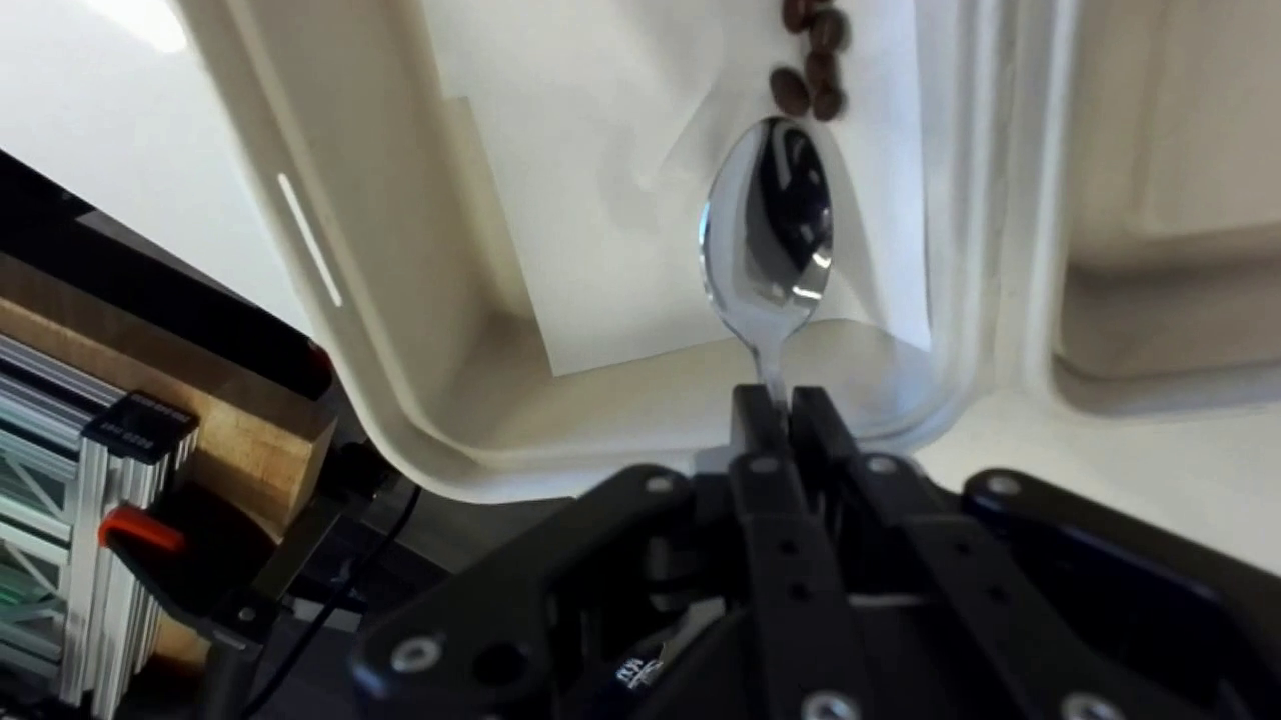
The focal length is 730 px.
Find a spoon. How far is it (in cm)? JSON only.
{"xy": [770, 246], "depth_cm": 17.6}
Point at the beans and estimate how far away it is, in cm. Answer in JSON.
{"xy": [824, 69], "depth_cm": 17.7}
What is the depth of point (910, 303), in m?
0.194
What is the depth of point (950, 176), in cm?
17.3
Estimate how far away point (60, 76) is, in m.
0.209
